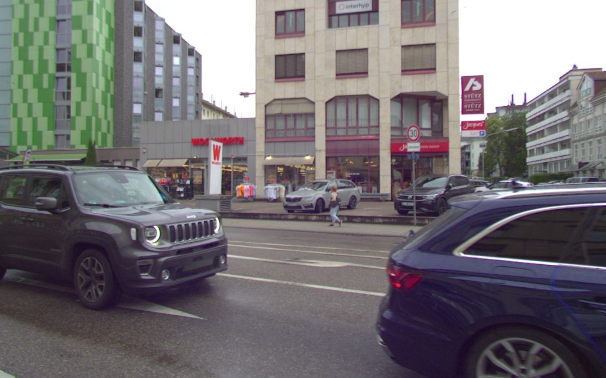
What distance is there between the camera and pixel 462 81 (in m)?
27.3

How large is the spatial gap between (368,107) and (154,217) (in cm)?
2489

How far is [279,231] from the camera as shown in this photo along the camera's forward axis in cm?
1558

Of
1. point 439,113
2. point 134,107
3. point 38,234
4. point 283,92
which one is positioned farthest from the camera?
point 134,107

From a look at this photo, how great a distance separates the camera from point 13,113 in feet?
130

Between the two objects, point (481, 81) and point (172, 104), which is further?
point (172, 104)

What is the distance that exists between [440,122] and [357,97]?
869 cm

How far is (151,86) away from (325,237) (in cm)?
4172

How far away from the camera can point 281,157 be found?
97.1 feet

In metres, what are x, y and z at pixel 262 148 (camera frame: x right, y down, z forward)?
(-2.78, -2.76, 29.89)

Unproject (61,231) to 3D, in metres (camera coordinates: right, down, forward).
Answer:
(-2.95, 0.50, 5.24)

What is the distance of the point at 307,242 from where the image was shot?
1196 cm

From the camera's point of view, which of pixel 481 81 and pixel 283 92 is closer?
pixel 481 81

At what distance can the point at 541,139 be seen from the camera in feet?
261

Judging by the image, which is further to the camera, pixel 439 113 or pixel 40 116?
pixel 40 116

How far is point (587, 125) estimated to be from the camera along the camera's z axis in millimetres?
57724

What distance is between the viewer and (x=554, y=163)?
69.6m

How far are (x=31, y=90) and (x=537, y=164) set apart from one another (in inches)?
3006

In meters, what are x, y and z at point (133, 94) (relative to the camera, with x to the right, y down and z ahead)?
(-17.75, -9.62, 44.70)

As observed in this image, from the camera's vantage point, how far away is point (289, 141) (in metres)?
29.6

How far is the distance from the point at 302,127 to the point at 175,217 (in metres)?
25.0

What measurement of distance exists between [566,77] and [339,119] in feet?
197

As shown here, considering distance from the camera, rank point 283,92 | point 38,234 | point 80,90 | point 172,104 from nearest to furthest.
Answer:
point 38,234 → point 283,92 → point 80,90 → point 172,104
